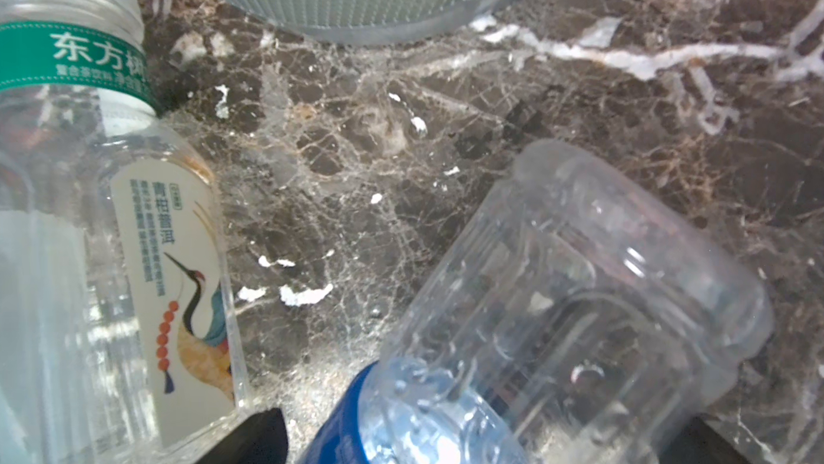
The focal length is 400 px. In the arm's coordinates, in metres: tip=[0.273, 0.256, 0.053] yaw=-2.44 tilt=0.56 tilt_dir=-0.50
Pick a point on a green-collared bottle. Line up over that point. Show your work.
Green-collared bottle: pixel (87, 370)
Going straight down, the gripper lands at: (464, 434)
Offset right in the image ~ -0.093 m
Offset up in the image ~ 0.014 m
Image right, in the arm's axes = (cos(yaw), sin(yaw)) = (cos(-2.44), sin(-2.44)) = (-0.764, -0.645)
Image up, in the arm's axes = (-sin(yaw), cos(yaw)) = (0.645, -0.764)
Move = offset right * image right + offset up * image up = -0.093 * (-0.764, -0.645) + 0.014 * (0.645, -0.764) = (0.080, 0.049) m
Goal = tip + move = (0.273, 0.256) + (0.080, 0.049) = (0.353, 0.305) m
Distance to move = sqrt(0.080**2 + 0.049**2) = 0.094 m
Lined up already (within 0.02 m)? 0.094 >= 0.02, so no
